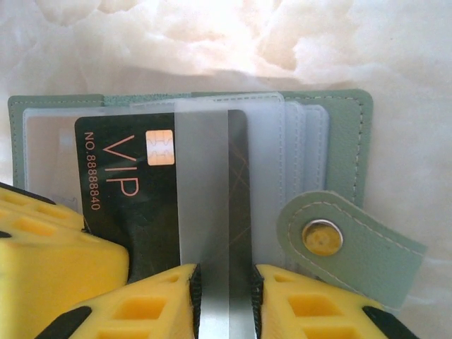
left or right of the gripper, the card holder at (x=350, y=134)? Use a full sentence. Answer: To bring the tool in line with the card holder, nudge it right.
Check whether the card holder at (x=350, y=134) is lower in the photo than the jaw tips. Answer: No.
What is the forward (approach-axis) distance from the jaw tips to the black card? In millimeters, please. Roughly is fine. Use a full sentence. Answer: In the gripper's forward direction, the gap from the tips to the black card measures 15 mm.
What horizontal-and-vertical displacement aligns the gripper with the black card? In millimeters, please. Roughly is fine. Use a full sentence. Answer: The end effector points straight at the black card after shifting 34 mm left and 16 mm up.
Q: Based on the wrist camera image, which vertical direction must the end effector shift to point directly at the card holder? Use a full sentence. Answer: In the wrist camera frame, the gripper points at the card holder by going up.
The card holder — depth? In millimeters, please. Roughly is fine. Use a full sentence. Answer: Seen from the camera, the card holder lies at a depth of 82 mm.
